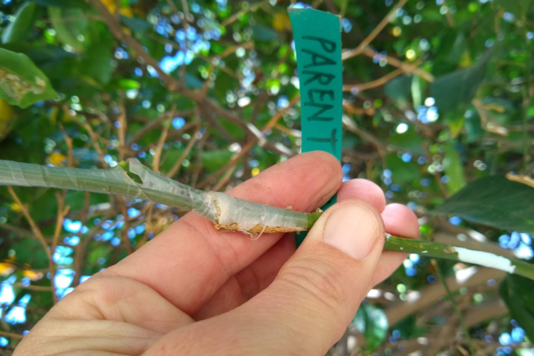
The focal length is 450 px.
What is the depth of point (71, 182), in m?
0.134
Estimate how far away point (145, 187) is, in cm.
14.6
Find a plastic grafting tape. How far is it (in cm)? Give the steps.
Position in the image: (318, 82)
Edges: (300, 242), (314, 10)
Apparent span = √((314 − 300)² + (242 − 10)²) = 232 px
Real span ≈ 11.0 cm
Distance = focal length × real span ÷ apparent span = 450 × 11.0 ÷ 232 = 21.3 cm
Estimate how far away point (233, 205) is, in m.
0.175
